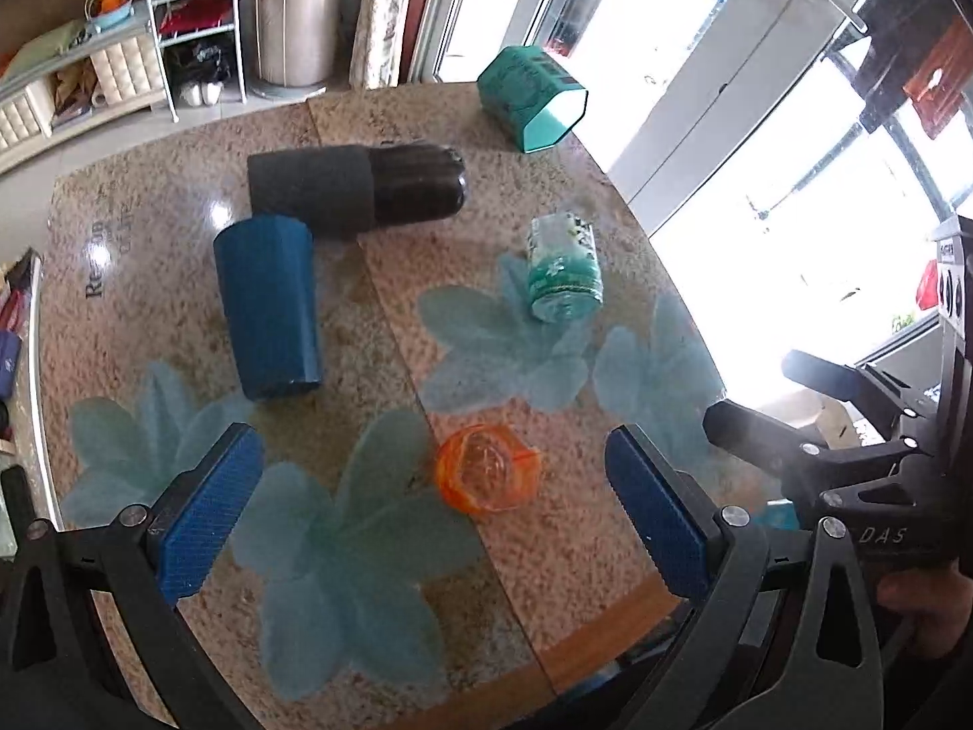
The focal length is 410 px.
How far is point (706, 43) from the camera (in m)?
0.49
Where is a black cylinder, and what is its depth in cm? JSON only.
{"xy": [359, 189], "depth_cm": 29.3}
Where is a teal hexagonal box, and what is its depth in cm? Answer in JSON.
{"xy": [530, 98], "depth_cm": 38.3}
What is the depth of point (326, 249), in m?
0.34
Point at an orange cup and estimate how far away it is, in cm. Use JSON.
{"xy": [487, 475], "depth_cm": 29.3}
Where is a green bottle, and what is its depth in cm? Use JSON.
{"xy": [564, 269], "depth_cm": 31.3}
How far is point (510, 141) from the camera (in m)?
0.46
